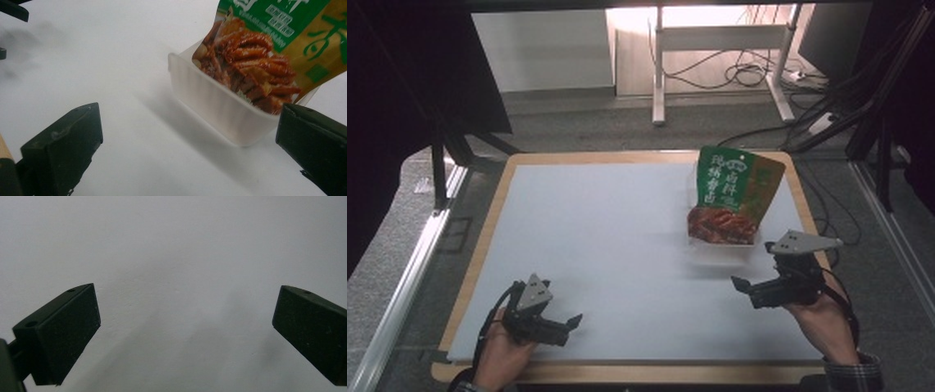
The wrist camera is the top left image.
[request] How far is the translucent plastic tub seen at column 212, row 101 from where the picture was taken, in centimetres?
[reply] approx. 19.5 centimetres
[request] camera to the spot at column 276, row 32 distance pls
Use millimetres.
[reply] approx. 176 millimetres
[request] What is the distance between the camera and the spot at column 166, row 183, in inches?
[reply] approx. 7.7 inches
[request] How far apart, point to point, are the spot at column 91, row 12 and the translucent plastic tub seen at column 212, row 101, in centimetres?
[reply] approx. 36.2 centimetres
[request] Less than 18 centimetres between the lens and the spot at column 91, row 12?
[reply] no
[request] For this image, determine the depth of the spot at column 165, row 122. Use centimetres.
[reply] approx. 23.7 centimetres
